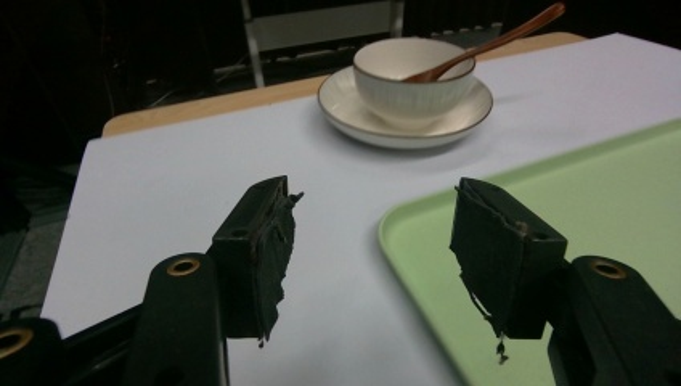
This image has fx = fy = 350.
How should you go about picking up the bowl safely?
Grip the bowl gently by its rim, keeping it level and clear of the utensil resting in it so that nothing tips or falls out.
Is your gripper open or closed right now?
Open
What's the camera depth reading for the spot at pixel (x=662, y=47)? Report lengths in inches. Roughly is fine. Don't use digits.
Twenty-one inches.
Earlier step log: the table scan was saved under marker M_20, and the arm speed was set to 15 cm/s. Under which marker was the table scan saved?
The table scan was saved under marker M_20.
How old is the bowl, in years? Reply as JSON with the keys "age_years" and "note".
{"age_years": null, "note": "The bowl's age can't be told from the photo."}
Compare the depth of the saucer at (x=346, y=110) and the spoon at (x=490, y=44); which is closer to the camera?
The spoon.
